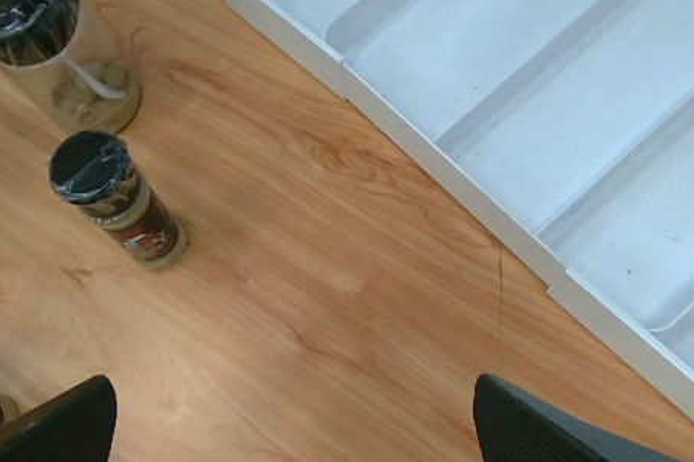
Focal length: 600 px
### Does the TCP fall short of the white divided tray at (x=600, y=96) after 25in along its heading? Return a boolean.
false

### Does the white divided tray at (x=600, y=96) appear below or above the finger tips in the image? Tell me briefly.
The white divided tray at (x=600, y=96) appears above the finger tips in the image.

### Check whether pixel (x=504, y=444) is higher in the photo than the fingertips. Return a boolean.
False.

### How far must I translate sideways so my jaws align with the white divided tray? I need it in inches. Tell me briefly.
Probably 7.5in to the right.

